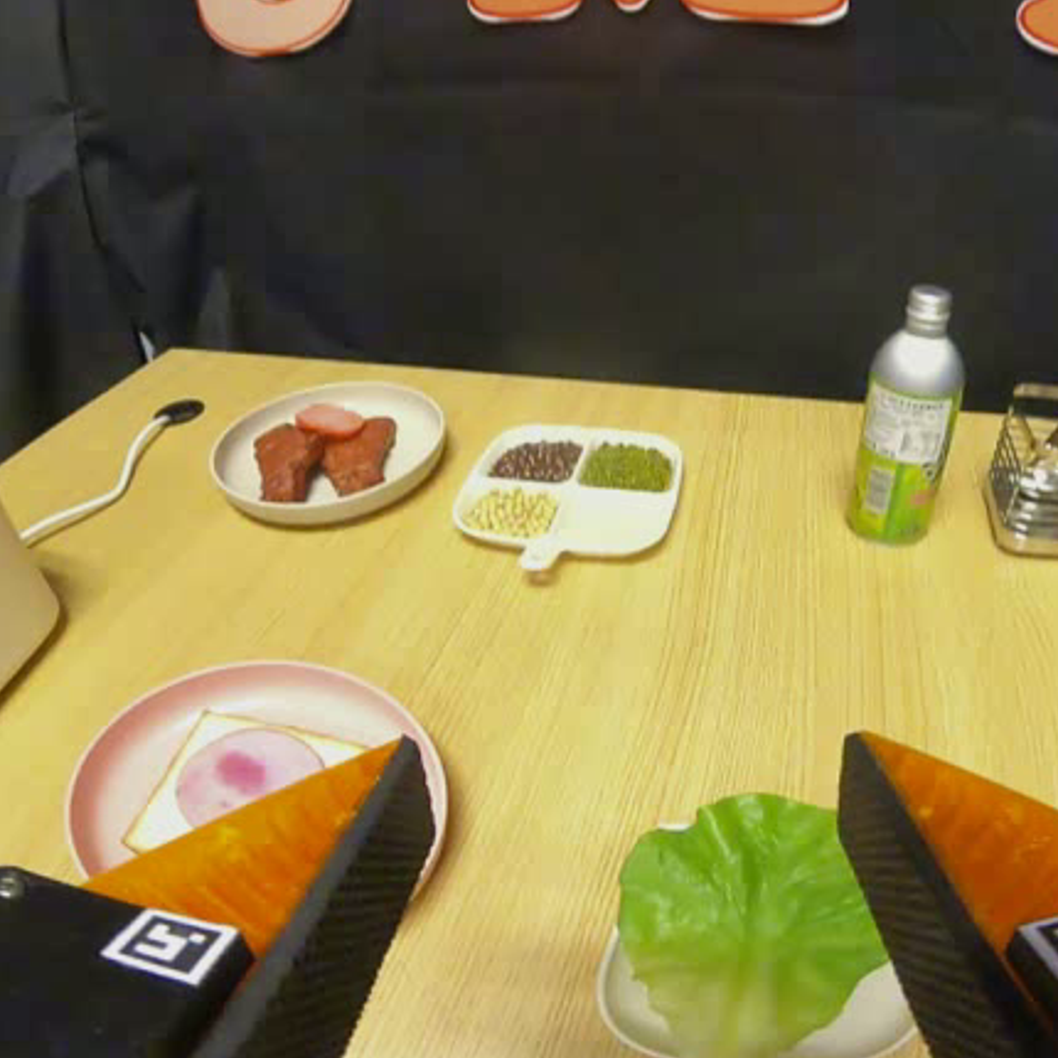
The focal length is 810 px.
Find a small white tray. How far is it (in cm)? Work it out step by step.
Location: (613, 522)
Opposite edges: (453, 498), (680, 498)
Apparent size = 680 - 453 = 227 px
True size ≈ 16.7 cm
Depth = focal length × true size / apparent size = 810 × 16.7 / 227 = 59.6 cm
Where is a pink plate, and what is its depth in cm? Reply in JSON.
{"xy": [296, 695], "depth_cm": 38.5}
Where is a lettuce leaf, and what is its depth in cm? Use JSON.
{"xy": [746, 916], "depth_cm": 19.0}
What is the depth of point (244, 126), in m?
0.871
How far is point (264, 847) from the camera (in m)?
0.094
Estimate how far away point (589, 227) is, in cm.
80.7
